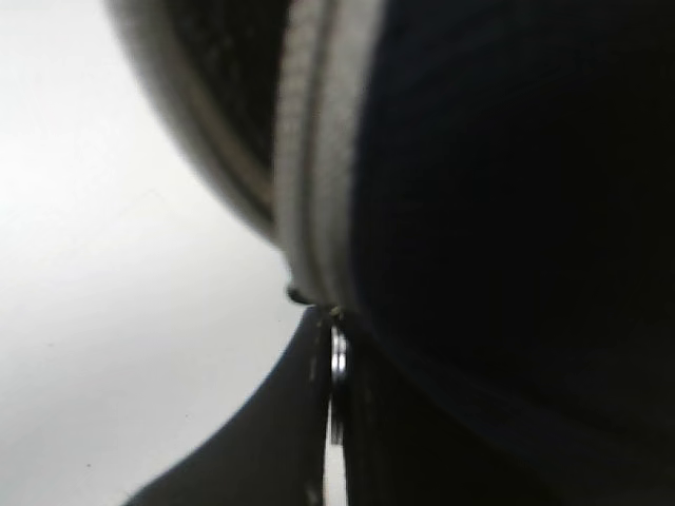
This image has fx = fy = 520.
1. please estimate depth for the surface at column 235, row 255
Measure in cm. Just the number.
20.3
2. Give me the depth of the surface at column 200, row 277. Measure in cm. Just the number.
20.1
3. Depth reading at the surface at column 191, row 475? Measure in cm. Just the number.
6.1
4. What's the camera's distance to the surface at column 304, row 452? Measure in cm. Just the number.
6.6
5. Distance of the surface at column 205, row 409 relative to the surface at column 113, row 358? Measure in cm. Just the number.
4.2
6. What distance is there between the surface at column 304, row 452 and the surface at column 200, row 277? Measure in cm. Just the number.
14.4
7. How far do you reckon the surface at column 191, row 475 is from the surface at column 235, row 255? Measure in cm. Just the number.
14.5
